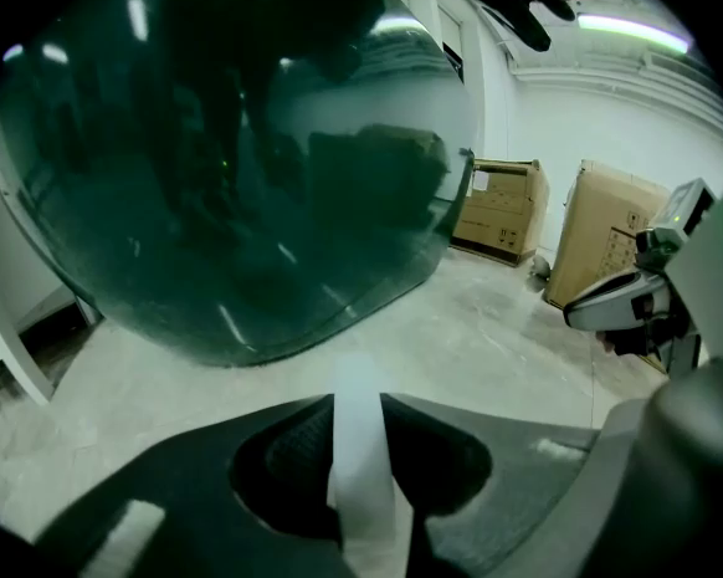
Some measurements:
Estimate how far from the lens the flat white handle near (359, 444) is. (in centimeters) 17.5
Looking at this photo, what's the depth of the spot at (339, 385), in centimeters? 25.0
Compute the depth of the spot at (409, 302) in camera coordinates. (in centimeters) 47.2
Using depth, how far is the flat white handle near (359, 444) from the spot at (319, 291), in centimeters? 19.8
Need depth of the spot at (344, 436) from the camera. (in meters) 0.183
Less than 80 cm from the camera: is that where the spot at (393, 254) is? Yep
